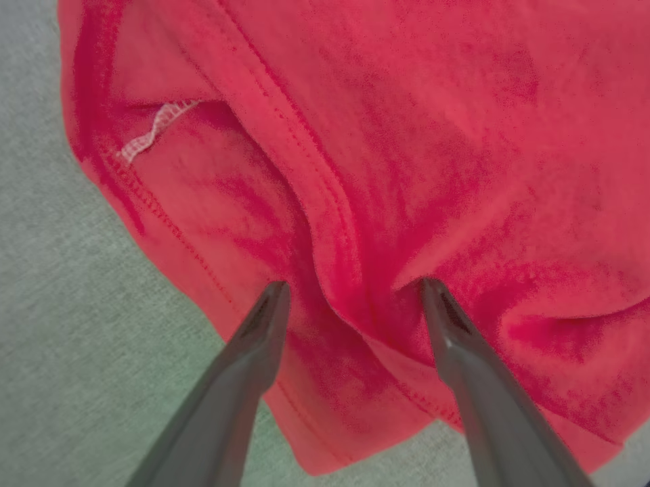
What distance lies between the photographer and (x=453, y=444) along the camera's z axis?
0.472 ft

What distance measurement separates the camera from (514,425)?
2.22 inches

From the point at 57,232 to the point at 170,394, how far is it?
77 millimetres

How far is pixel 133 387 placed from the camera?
0.135 meters

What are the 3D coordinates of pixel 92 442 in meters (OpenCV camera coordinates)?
(-0.088, 0.075, 0.134)

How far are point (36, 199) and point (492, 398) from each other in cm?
16.9

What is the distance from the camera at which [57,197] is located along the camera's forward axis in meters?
0.137

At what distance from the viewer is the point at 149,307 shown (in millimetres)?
136

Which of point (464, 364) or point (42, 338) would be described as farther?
point (42, 338)

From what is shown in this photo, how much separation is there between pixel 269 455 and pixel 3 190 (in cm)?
14.7

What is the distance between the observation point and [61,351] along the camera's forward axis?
0.440ft

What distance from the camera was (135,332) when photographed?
0.444 ft

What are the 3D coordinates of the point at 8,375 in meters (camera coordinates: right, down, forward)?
(-0.119, 0.050, 0.133)

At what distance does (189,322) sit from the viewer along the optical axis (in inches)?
5.36

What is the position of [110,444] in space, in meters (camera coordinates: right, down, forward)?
(-0.082, 0.077, 0.134)

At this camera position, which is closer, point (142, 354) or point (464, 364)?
point (464, 364)

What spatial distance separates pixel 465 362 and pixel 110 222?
0.444 ft

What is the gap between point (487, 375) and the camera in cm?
6.5

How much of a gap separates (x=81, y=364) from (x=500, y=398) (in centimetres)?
14.6

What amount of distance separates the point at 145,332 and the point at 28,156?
8.3 centimetres
